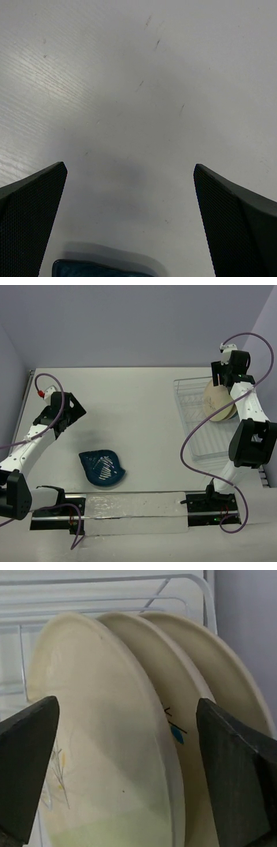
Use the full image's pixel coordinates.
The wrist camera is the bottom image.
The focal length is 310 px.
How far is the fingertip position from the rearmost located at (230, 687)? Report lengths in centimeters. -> 6.3 cm
